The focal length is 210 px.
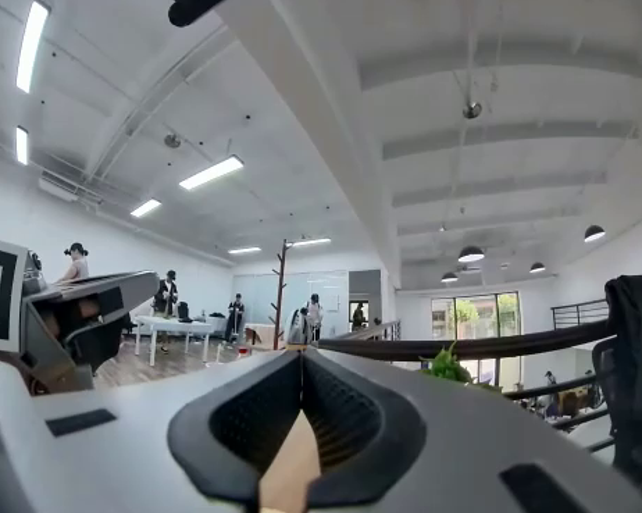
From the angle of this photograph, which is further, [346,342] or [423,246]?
[423,246]

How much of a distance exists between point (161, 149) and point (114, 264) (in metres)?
3.843

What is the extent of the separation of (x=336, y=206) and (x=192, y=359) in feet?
16.031

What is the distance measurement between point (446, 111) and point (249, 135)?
3.080 metres

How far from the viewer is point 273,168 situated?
3866mm

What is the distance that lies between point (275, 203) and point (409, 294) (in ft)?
17.452

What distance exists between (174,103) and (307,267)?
541.9 centimetres

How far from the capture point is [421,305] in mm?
6835

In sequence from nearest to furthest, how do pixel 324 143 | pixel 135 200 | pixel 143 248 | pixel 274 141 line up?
pixel 324 143 < pixel 274 141 < pixel 135 200 < pixel 143 248

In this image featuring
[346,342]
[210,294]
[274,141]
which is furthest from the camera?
[210,294]

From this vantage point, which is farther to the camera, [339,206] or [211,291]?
[211,291]

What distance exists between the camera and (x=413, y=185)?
4321 mm

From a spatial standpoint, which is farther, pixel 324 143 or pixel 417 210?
pixel 417 210

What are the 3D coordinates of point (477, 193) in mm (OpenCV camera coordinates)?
(3560, -1370, 4119)

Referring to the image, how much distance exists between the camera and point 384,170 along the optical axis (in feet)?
12.708

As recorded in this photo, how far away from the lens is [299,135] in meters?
3.075

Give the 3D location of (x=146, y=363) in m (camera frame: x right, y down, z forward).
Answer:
(-3.004, 1.932, 2.755)

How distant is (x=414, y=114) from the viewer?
265.7 centimetres

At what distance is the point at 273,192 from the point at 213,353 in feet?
13.275

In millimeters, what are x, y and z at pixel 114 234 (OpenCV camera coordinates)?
(-5762, -582, 4296)

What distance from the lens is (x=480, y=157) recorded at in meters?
3.274

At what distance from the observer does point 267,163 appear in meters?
3.701

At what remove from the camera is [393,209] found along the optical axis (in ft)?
16.456
